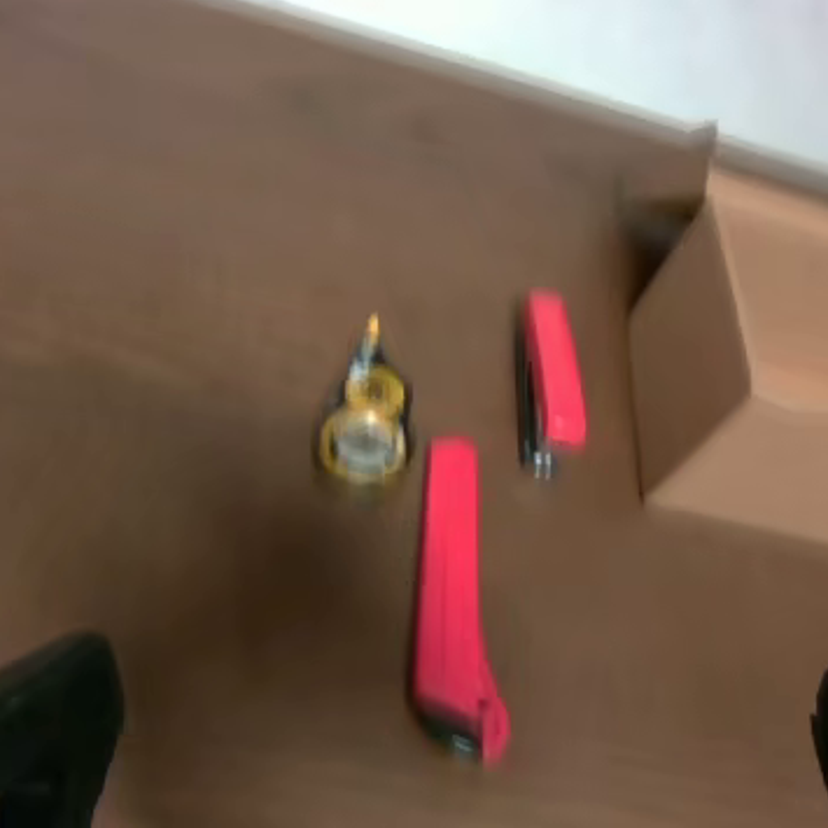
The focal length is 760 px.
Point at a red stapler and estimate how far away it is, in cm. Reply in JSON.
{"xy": [455, 700], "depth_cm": 29.1}
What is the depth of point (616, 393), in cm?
43.5
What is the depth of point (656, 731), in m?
0.33
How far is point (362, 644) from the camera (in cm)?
30.9
